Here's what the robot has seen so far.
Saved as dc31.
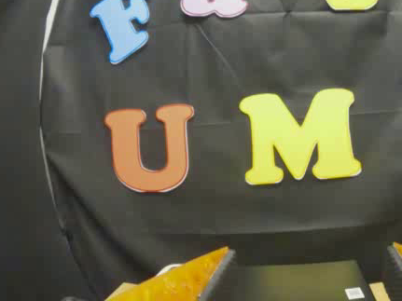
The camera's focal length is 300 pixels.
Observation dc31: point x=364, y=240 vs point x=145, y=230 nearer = point x=364, y=240
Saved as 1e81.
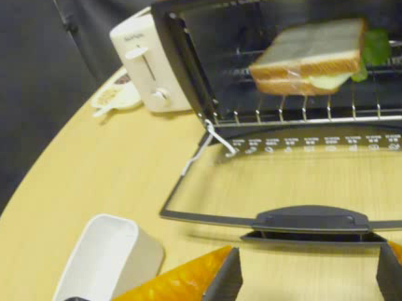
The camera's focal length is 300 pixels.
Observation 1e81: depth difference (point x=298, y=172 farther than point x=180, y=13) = 4.8 centimeters
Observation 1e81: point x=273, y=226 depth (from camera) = 20.6 centimeters
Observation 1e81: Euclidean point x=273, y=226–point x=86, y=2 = 90.3 centimeters
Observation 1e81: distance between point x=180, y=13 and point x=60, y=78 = 81.3 centimeters
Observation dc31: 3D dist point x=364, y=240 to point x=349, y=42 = 72.4 centimeters
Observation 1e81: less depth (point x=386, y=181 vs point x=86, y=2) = point x=386, y=181
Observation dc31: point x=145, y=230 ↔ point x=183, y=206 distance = 17.5 centimeters
